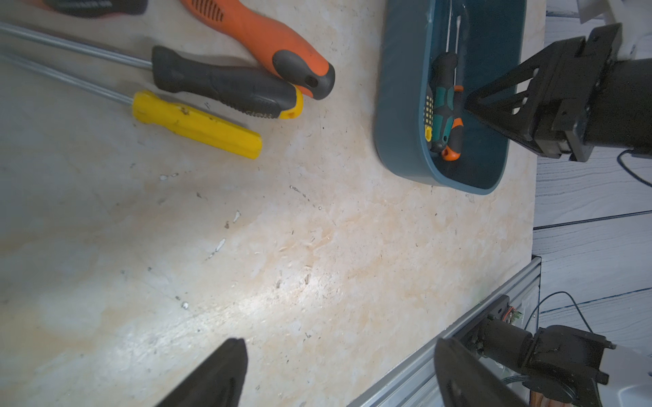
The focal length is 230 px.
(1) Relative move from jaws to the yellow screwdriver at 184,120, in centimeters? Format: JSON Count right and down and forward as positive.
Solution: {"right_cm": -8.4, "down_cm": -7.4, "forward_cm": 7.6}
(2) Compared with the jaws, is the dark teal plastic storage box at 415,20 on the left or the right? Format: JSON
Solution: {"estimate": "right"}
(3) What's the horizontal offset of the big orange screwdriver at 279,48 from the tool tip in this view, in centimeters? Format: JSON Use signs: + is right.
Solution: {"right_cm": -3.4}
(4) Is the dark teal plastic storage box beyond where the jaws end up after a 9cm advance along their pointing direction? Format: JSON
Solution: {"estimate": true}
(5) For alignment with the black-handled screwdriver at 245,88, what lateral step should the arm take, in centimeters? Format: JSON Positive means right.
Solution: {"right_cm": -5.3}
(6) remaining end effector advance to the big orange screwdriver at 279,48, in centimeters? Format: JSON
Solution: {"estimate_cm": 11.2}
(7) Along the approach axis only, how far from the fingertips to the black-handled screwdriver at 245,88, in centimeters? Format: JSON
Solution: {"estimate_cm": 9.4}
